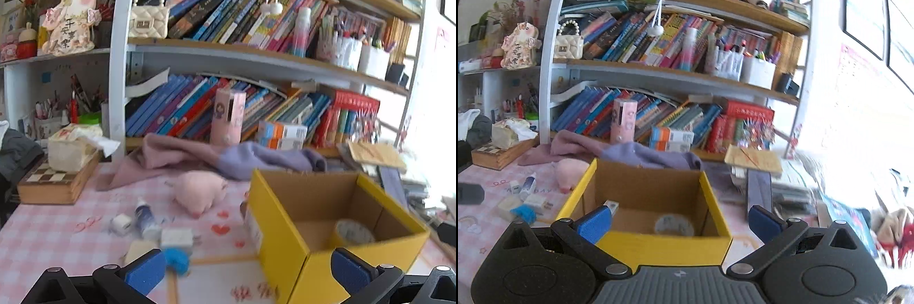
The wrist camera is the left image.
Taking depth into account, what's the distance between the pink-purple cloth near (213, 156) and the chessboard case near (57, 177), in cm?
36.7 centimetres
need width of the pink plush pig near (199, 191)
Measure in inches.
3.9 inches
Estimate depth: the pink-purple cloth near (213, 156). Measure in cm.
61.2 centimetres
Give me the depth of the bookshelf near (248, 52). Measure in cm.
62.8 centimetres
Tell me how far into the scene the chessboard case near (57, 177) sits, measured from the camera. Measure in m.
0.436 metres
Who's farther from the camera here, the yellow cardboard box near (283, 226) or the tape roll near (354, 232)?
the tape roll
